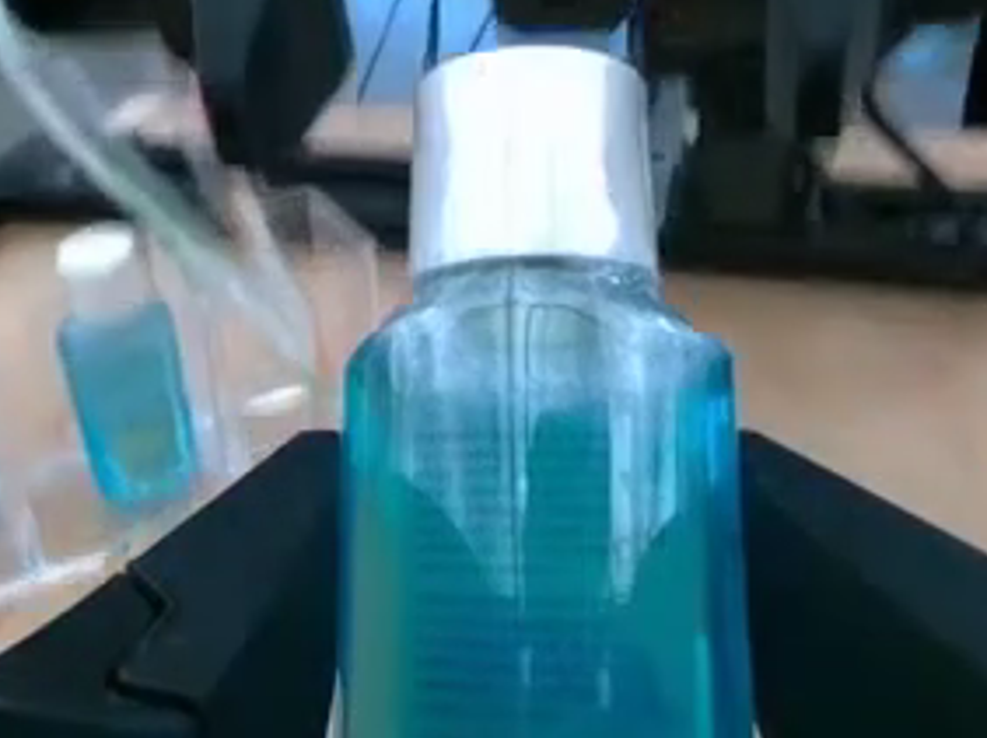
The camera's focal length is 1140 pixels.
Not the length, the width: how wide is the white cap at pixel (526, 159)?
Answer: 0.9 inches wide.
